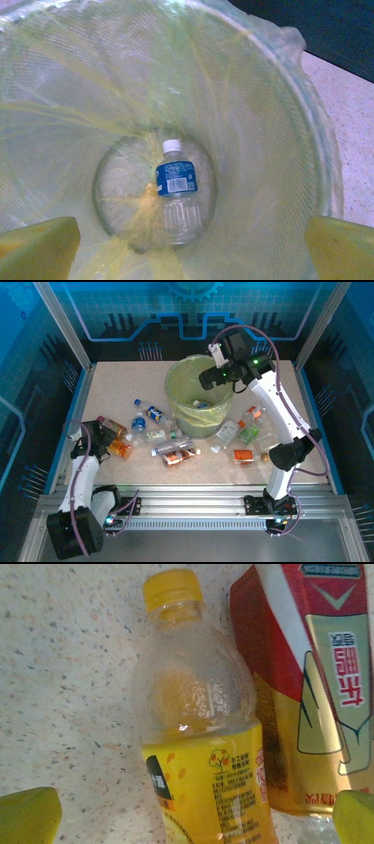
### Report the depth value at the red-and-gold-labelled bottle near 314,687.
That's 0.133 metres.

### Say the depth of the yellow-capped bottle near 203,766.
Somewhere near 0.117 metres.

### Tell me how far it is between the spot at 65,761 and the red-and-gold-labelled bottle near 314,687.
Just about 0.137 metres.

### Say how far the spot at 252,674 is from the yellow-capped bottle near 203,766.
Straight line: 0.069 metres.

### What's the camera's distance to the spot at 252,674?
The camera is 0.161 metres from the spot at 252,674.

